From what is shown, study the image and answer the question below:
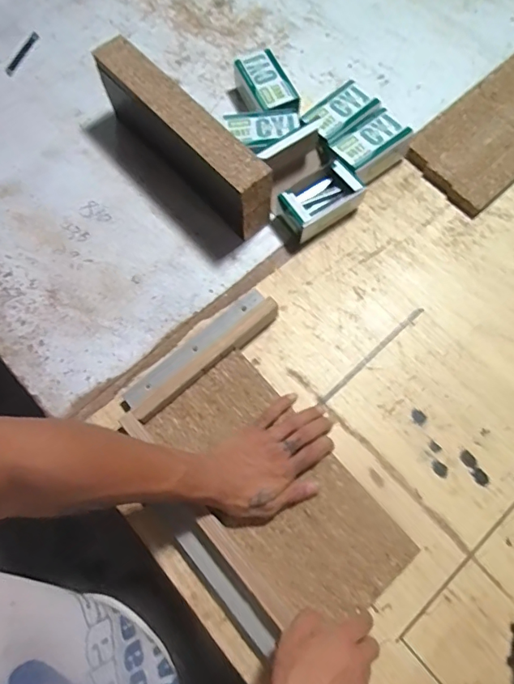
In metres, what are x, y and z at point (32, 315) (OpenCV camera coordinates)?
(-0.306, -0.037, 0.644)

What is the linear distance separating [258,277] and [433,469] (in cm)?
32.9

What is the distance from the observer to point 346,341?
631mm

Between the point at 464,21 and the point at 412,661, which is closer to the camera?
the point at 412,661

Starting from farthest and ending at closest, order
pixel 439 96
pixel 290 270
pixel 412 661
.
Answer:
1. pixel 439 96
2. pixel 290 270
3. pixel 412 661

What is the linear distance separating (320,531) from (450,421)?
0.685 feet

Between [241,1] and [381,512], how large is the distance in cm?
84.1

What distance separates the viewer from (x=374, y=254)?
67.0 cm

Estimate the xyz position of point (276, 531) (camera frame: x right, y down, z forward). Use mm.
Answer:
(22, 213, 547)

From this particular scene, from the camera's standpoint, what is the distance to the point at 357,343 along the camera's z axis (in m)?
0.629

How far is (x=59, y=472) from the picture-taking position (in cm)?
34.4

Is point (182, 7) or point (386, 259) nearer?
point (386, 259)

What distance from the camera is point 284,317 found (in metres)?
0.643

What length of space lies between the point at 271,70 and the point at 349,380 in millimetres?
472

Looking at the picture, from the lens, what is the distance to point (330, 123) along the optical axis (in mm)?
671

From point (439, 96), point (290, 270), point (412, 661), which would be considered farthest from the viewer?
point (439, 96)

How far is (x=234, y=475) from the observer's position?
51.6cm

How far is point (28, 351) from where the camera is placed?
0.627 meters

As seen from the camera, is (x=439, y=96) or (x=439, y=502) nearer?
(x=439, y=502)

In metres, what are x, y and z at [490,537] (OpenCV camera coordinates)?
(0.265, 0.222, 0.559)

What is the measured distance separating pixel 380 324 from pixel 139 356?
0.323 metres

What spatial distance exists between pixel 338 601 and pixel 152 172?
0.602 metres

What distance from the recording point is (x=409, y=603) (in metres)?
0.541
